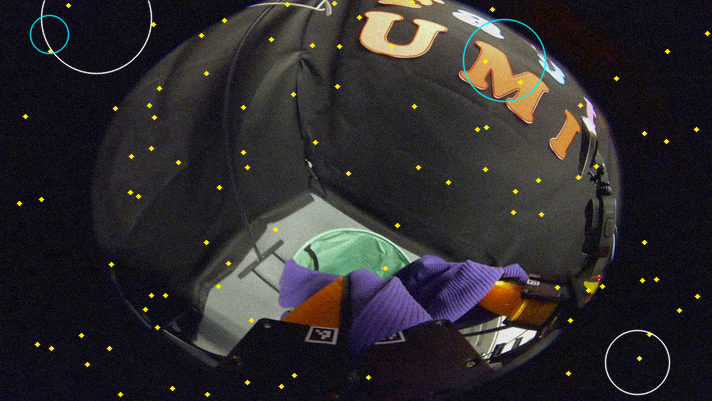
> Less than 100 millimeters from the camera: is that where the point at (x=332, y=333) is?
yes
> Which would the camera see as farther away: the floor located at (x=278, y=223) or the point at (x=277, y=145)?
the floor located at (x=278, y=223)
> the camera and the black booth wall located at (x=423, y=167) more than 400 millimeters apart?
yes
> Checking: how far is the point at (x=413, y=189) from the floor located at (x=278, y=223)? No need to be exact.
545 millimeters
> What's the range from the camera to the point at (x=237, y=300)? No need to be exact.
430 millimeters
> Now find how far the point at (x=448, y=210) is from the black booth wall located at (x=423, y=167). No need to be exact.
200 millimeters
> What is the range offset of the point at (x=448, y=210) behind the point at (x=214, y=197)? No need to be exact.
165 millimeters
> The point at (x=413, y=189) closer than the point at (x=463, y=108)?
no
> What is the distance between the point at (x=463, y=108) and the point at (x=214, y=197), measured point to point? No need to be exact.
766 millimeters
